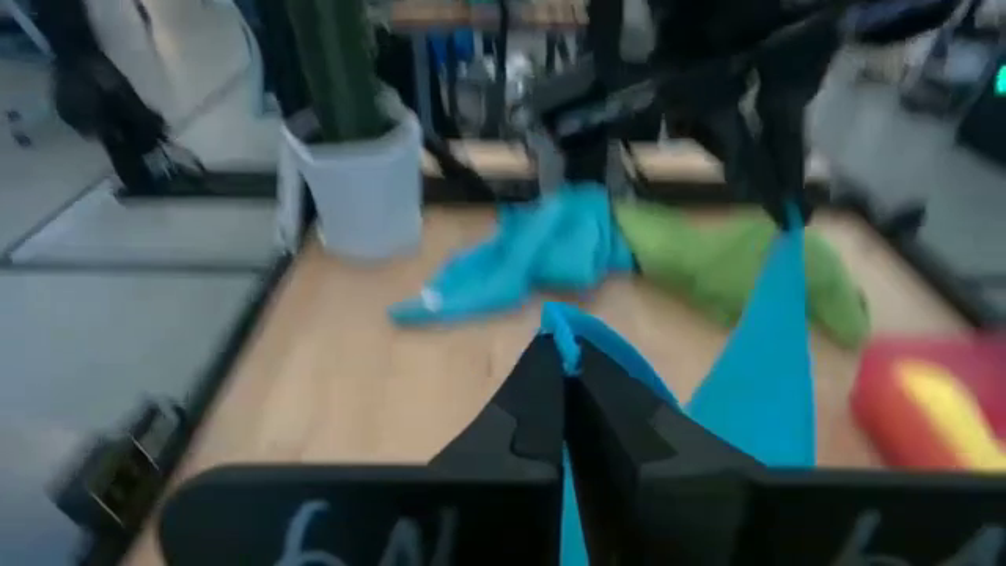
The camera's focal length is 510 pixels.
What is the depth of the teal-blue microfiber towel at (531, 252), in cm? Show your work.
Physical size ≈ 24.6 cm
Endpoints: (421, 290), (617, 224)
Size in the image = √((617 − 421)² + (290 − 224)²) = 207 px
Distance = focal length × physical size / size in the image = 510 × 24.6 / 207 = 60.6 cm
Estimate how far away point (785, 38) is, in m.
0.21
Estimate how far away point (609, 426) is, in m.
0.07
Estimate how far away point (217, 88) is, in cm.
337.1
